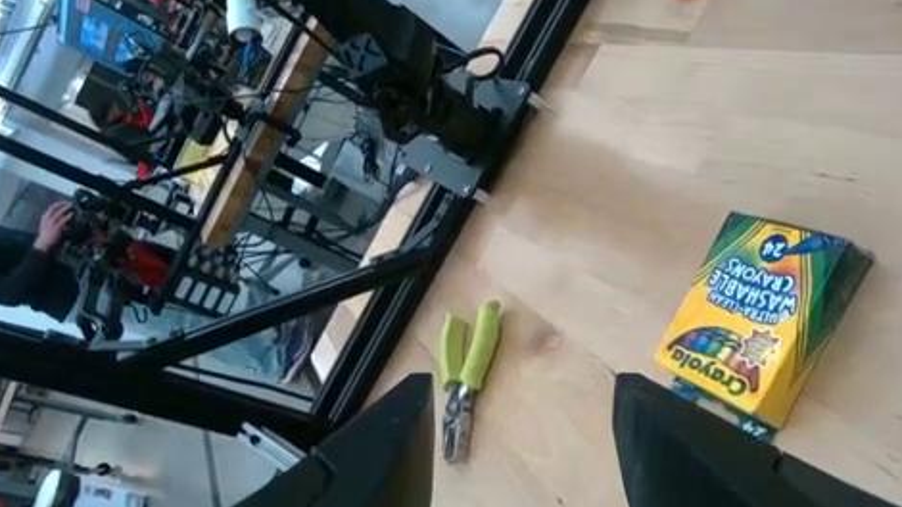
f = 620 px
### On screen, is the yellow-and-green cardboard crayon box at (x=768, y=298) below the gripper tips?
No.

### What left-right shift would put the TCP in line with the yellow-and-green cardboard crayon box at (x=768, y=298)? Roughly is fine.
14 centimetres to the right, roughly.

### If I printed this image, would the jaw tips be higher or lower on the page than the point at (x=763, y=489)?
In the image, the jaw tips appear higher than the point at (x=763, y=489).

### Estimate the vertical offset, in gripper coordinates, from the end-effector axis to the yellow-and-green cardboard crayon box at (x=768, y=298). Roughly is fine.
It's 6 centimetres down in the gripper's frame.

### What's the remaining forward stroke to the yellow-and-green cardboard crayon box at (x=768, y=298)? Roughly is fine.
Roughly 21 centimetres.

